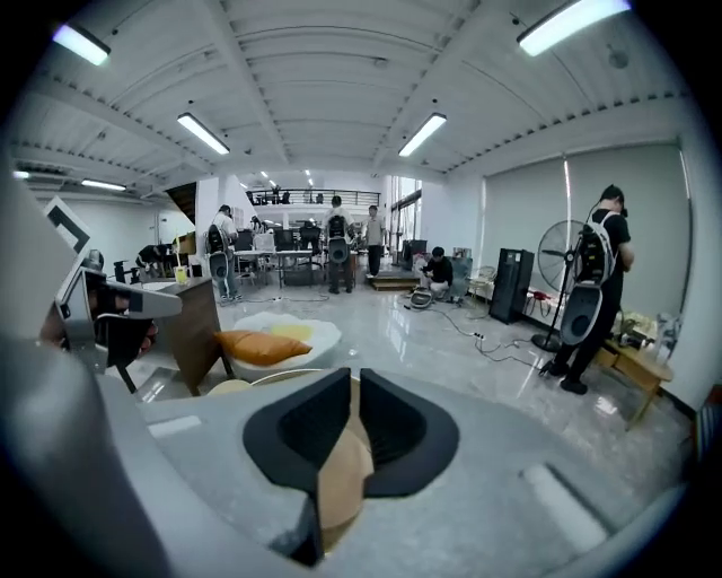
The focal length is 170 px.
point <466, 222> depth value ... 324.0 cm
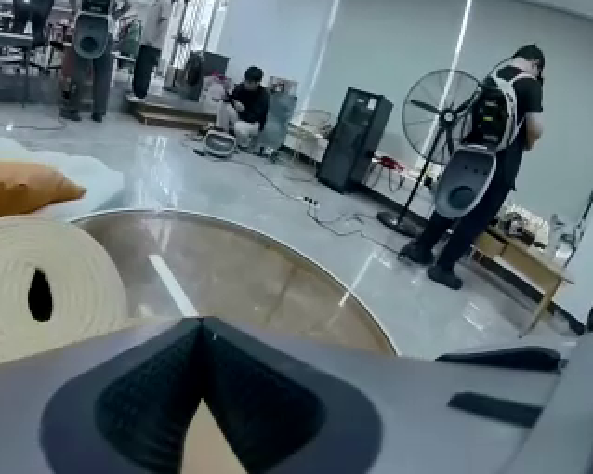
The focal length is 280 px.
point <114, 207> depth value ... 78.3 cm
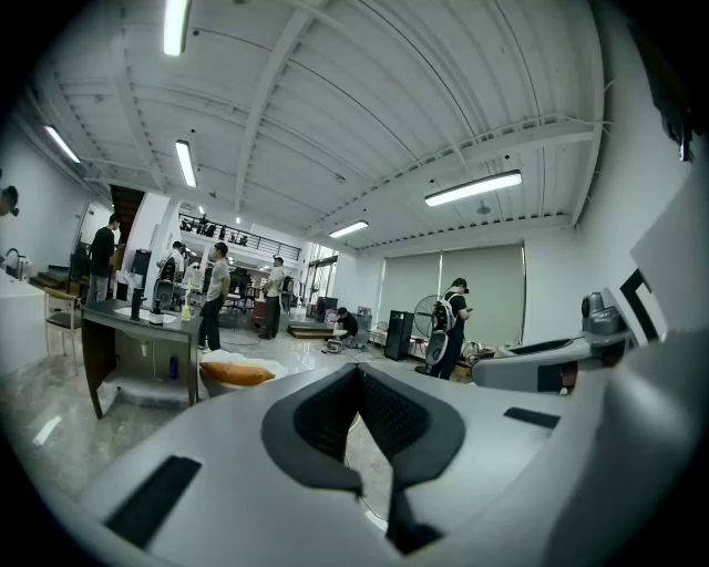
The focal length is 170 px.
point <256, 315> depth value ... 354.9 cm
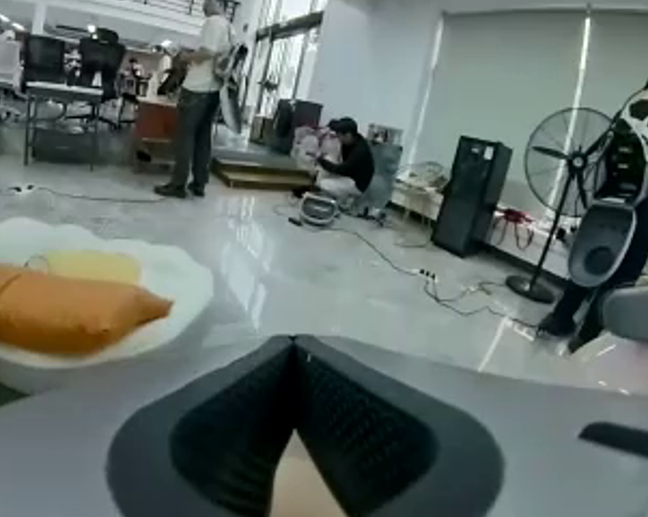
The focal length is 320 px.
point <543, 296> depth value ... 231.0 cm
